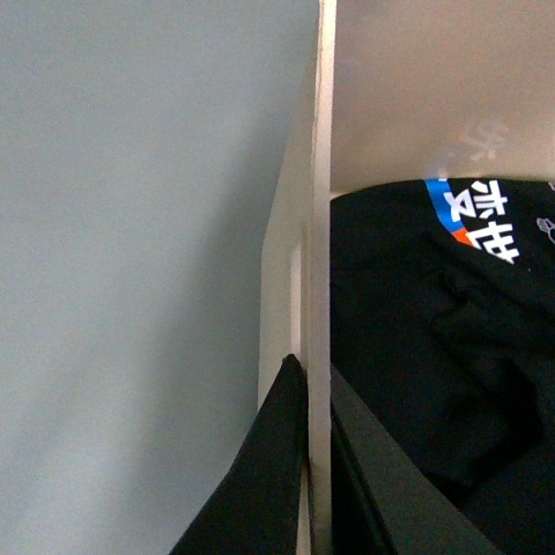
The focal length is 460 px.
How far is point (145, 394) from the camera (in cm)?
35.2
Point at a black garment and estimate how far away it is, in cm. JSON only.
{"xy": [483, 353], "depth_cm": 27.2}
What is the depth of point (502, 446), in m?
0.259
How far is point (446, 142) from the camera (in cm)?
25.5
